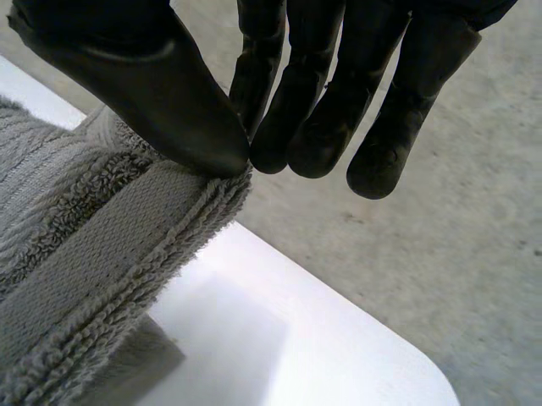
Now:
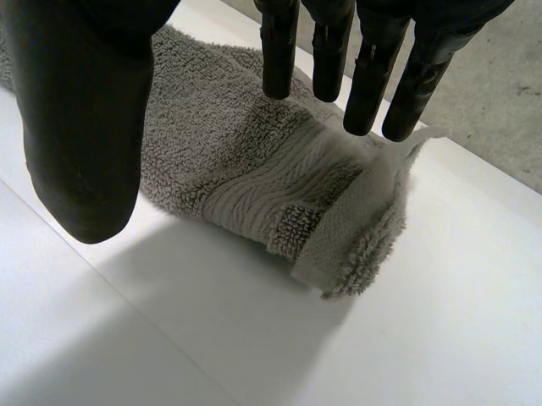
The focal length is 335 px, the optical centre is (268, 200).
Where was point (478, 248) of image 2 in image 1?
out of view
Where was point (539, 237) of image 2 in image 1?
[368, 377]
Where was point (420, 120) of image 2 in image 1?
[262, 239]
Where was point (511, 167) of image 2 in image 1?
[347, 289]
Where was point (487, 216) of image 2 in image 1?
[314, 361]
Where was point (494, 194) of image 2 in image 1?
[326, 327]
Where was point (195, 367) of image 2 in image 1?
out of view
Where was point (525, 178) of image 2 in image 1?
[360, 301]
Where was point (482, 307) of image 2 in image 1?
out of view
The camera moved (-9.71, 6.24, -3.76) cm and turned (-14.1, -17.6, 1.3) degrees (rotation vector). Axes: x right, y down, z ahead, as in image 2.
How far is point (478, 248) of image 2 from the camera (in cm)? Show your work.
Match in image 1: out of view, so can't triangulate
Depth by eye ≈ 34.5 cm
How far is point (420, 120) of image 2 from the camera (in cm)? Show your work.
Match in image 1: (262, 239)
Lens distortion: small
With the camera's turn undone = (262, 239) rotated by (14.1, 17.6, -1.3) degrees = (368, 154)
Parallax in x = 368 − 420 = -52 px
Pixels from centre = 368 − 268 = 100 px
Depth = (focal length × move right − pixels from centre × move ahead) ÷ parallax = (335 × (-9.71) − 100 × (-3.76)) ÷ (-52) = (-3252.85 − (-376)) ÷ (-52) = -2876.85 ÷ (-52) = 55.3 cm
